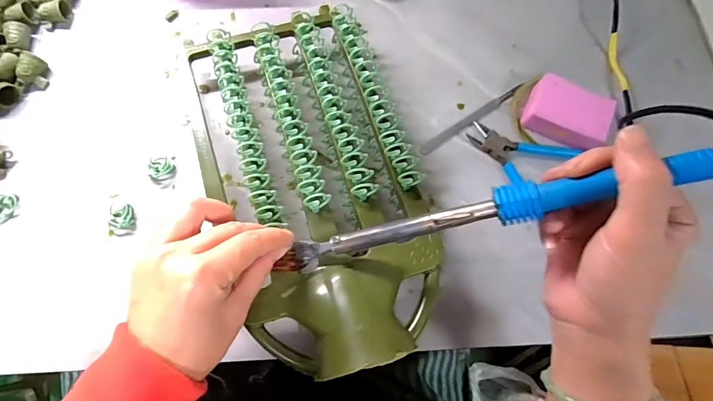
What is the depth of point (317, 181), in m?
0.326
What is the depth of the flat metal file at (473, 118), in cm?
41.9
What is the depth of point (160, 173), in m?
0.390
